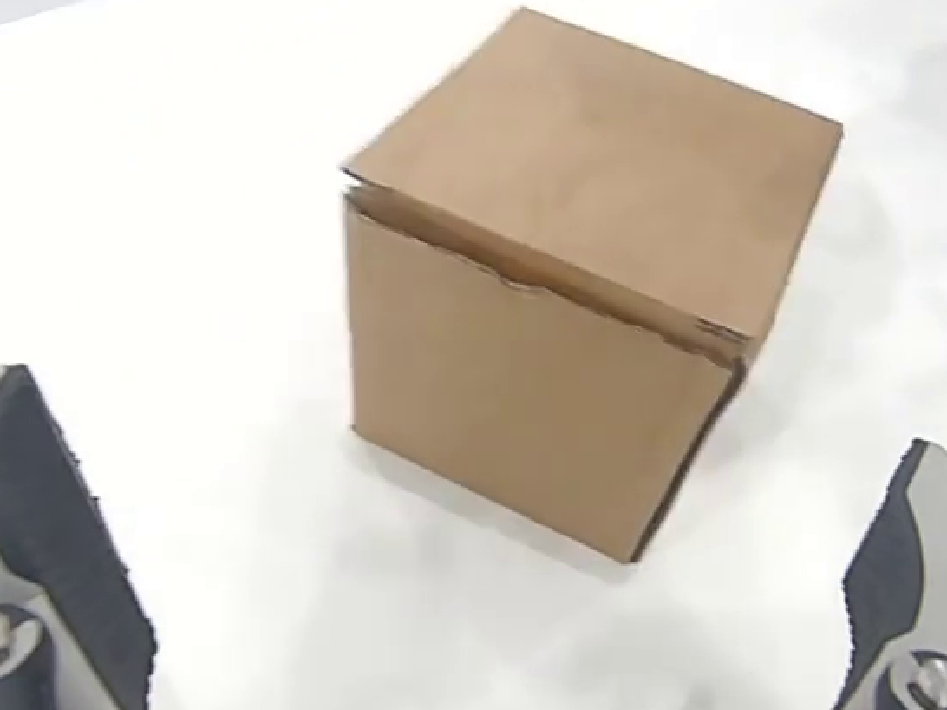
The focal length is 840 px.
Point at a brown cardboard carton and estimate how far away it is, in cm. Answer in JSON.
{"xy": [576, 233], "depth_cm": 15.0}
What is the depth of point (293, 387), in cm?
23.2
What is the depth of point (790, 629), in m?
0.201
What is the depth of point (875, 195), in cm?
29.8
